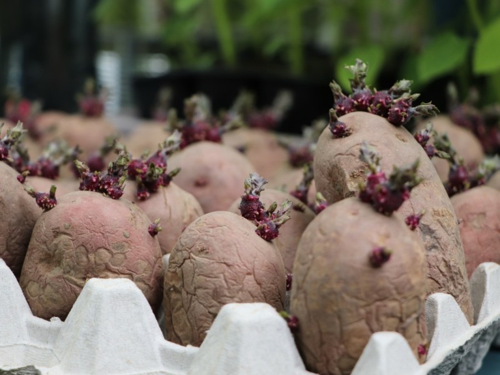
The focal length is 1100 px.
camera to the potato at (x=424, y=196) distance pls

38.5 centimetres.

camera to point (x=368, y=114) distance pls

39.2 centimetres.

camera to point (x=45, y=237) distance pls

38.5 centimetres.

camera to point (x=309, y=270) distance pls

35.4 centimetres.

